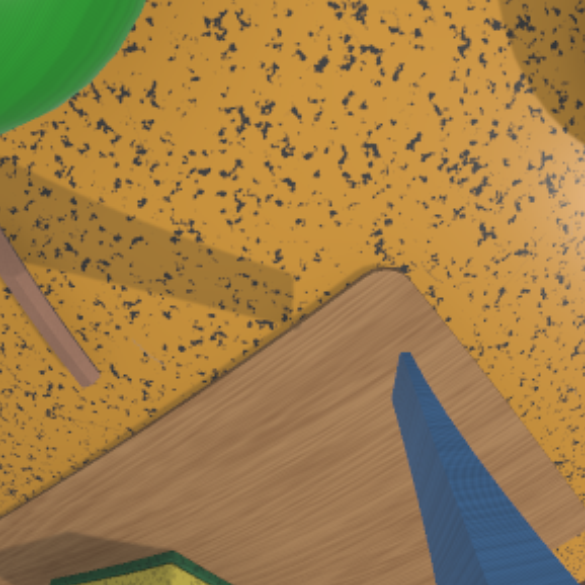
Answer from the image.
I'd like the distance from the camera to the point at column 177, row 547.

I'd estimate 19.0 cm.

Estimate how far the point at column 486, row 304 lies from the point at column 252, row 195 in the physical scene.

Around 7.3 cm.

What's the camera's distance to the point at column 75, row 294?

12.7 cm, roughly.

From this vantage point, how far off is the point at column 252, row 195?

About 11.5 cm.

